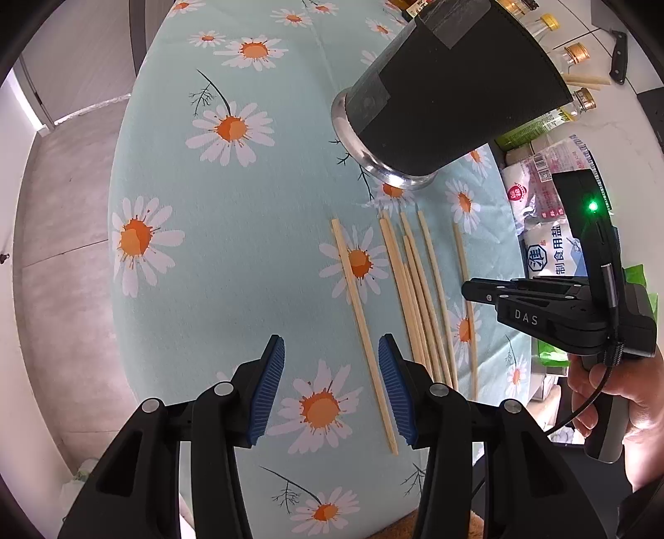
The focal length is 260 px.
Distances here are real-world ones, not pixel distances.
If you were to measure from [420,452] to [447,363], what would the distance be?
90 mm

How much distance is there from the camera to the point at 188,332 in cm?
12.8

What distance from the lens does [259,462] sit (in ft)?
0.44

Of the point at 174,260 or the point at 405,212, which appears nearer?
the point at 174,260

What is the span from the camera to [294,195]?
6.45 inches

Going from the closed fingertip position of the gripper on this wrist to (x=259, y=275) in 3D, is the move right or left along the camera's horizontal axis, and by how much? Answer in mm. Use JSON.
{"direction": "left", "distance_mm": 44}

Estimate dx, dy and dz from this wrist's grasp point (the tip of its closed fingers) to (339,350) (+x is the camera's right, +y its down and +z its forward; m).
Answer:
(0.004, 0.014, 0.035)

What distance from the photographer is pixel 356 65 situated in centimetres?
20.6

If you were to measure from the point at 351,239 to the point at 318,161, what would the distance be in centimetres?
6.3

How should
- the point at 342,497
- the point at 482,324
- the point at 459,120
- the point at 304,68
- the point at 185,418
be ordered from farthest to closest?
the point at 482,324, the point at 304,68, the point at 342,497, the point at 459,120, the point at 185,418

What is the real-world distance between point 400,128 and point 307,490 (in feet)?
0.89

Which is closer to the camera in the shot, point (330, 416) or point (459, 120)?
point (459, 120)

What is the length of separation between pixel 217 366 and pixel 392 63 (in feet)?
0.72

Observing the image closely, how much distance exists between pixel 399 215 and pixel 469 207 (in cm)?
11.1

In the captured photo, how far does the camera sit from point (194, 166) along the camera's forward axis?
0.448 feet

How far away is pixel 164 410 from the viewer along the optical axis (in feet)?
0.21

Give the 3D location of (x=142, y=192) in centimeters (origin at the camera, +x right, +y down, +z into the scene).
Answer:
(-12.0, -5.3, 12.1)

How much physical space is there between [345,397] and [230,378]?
0.08m

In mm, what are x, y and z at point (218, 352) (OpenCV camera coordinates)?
(-67, 44, 134)

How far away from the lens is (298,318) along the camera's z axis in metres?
0.16

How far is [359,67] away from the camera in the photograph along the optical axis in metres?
0.21

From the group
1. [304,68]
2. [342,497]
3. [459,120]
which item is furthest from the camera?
[304,68]

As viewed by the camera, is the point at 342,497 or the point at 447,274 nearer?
the point at 342,497

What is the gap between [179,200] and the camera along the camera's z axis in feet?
0.43

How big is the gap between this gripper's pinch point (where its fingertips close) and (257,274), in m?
0.06

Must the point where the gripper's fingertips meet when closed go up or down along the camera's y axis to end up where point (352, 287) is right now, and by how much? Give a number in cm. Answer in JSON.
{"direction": "up", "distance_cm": 2.8}

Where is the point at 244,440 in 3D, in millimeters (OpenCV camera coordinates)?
(-27, 49, 62)
